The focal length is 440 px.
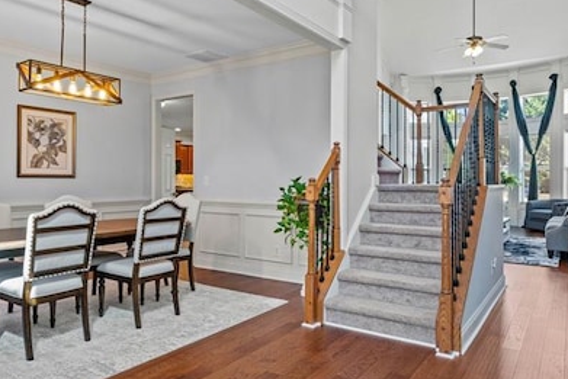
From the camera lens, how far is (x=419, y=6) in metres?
8.31

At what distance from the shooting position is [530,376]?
256 cm

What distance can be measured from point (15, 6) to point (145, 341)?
312 centimetres

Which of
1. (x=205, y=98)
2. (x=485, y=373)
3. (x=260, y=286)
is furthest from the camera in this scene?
(x=205, y=98)

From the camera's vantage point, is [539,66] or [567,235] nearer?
[567,235]

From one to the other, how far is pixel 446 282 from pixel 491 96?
238 centimetres

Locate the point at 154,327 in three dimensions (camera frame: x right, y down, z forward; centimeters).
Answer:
(-100, 107, 333)

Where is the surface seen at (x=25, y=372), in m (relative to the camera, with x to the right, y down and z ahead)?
(-1.52, 1.07, 2.49)

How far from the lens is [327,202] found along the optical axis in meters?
3.81

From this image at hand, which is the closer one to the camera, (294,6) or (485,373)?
(485,373)

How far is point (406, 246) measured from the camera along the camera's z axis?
3.88 m

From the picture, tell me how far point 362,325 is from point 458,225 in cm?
103

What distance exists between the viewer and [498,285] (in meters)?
4.34

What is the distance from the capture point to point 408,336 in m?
3.14

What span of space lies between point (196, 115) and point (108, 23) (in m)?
1.84

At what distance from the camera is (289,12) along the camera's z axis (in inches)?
124

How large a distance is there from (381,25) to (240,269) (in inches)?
240

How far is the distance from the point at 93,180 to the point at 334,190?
140 inches

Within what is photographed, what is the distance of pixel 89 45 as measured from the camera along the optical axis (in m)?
4.92

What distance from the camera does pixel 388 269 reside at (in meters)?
3.74

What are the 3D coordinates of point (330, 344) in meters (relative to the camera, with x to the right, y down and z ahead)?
(0.32, 1.08, 3.05)

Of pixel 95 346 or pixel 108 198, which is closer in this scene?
pixel 95 346

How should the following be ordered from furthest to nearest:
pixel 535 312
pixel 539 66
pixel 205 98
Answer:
pixel 539 66 > pixel 205 98 > pixel 535 312
